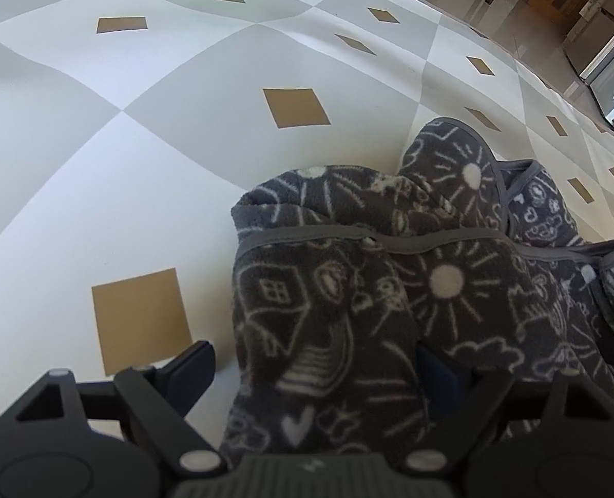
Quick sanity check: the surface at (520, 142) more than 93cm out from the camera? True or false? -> false
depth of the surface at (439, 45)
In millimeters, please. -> 496mm
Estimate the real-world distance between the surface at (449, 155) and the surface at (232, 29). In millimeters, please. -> 215mm
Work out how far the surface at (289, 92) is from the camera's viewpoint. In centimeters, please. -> 27.5cm
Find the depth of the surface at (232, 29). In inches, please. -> 11.5in
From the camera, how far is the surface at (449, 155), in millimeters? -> 227mm
